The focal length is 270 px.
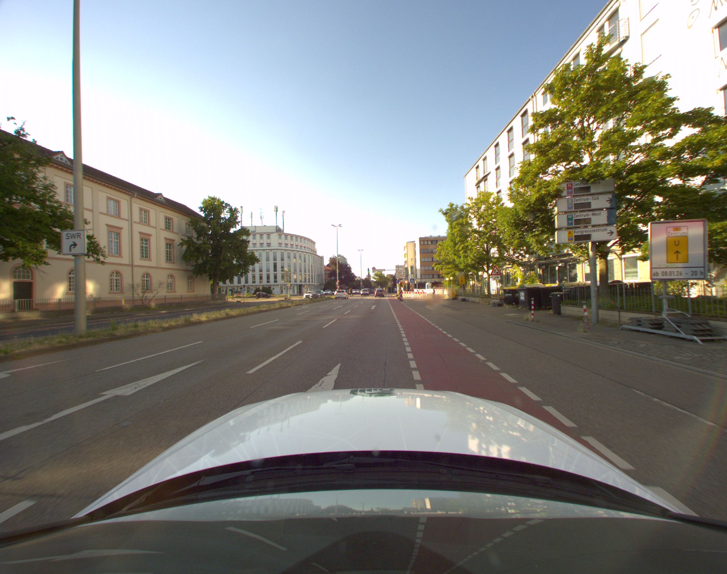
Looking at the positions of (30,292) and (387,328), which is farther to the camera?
(30,292)

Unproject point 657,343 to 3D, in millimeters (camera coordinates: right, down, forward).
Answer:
(6816, 1349, 6423)

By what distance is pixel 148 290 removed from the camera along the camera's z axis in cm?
3226

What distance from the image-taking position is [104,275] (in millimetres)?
27187

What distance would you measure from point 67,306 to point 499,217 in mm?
34826

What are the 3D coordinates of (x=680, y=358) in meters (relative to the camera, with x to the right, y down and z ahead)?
(6.15, 1.42, 5.36)

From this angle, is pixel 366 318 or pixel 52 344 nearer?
pixel 52 344

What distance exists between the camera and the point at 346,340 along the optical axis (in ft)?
26.4

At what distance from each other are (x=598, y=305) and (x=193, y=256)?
4074 centimetres

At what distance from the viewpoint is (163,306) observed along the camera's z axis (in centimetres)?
2903

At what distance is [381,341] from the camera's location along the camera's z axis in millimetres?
7798

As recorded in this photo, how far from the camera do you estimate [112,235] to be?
93.0ft

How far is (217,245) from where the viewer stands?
1496 inches

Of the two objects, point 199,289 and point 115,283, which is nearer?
point 115,283

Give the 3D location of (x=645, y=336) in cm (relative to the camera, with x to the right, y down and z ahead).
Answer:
(749, 136, 734)

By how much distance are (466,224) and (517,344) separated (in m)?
18.1

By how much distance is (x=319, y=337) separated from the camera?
28.3 ft

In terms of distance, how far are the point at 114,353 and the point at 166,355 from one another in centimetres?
160

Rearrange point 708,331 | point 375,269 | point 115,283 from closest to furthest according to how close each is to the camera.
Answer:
point 708,331
point 115,283
point 375,269

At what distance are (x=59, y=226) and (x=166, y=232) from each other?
16164mm

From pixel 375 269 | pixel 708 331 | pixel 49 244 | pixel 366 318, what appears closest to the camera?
pixel 708 331

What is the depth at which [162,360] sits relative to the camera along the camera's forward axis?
6.11 meters

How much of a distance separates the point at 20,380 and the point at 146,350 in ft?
8.00
